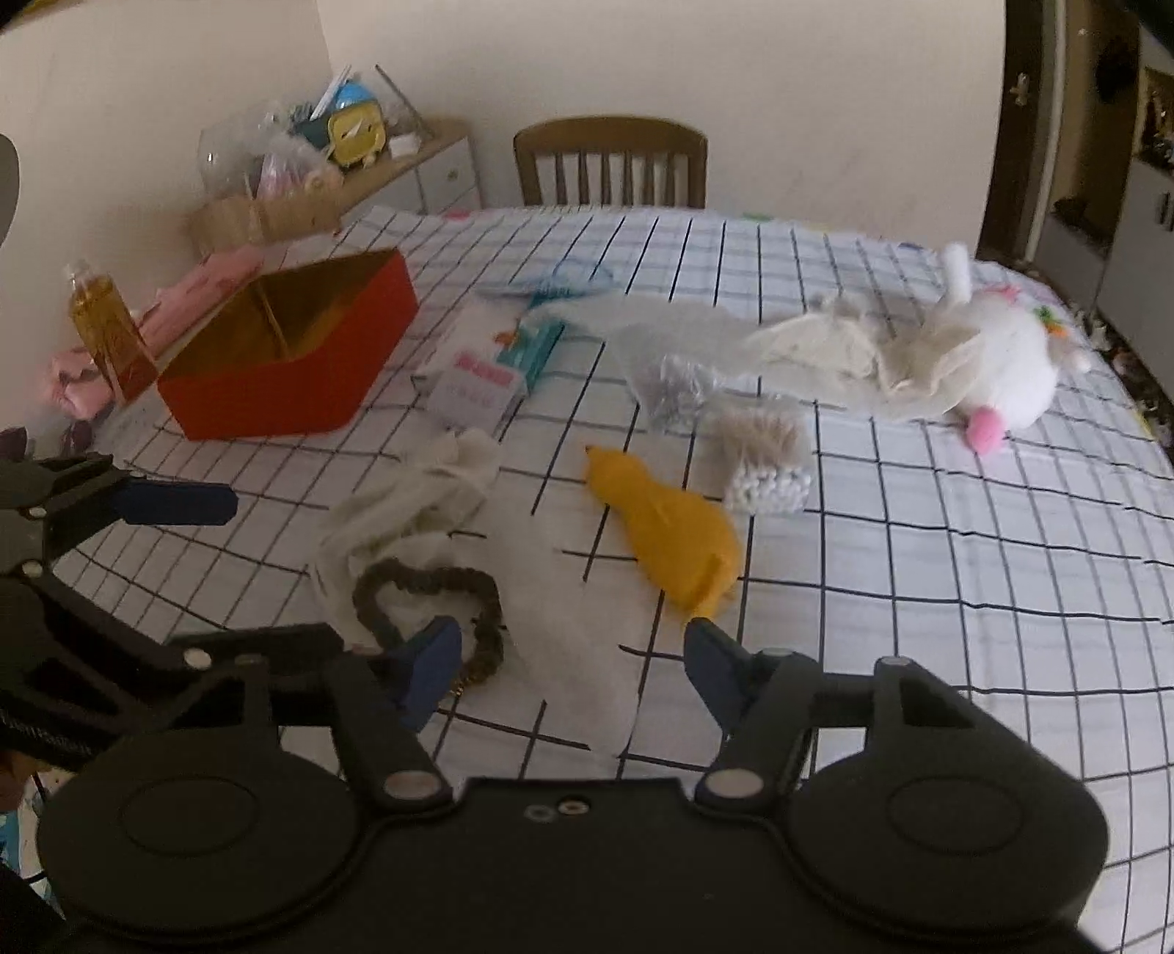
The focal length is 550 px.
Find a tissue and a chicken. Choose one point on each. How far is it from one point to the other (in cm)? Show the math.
Tissue: at (579, 624), depth ~ 23.9 cm
Chicken: at (676, 529), depth ~ 23.7 cm
Offset in the image plane ~ 6.0 cm
Depth offset = 23.9 - 23.7 = 0.2 cm
Straight-line distance = sqrt(offset in the image plane**2 + depth offset**2) = sqrt(6.0**2 + 0.2**2) = 6.0 cm
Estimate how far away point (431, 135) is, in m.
1.035
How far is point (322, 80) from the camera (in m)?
0.945
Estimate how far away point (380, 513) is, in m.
0.269
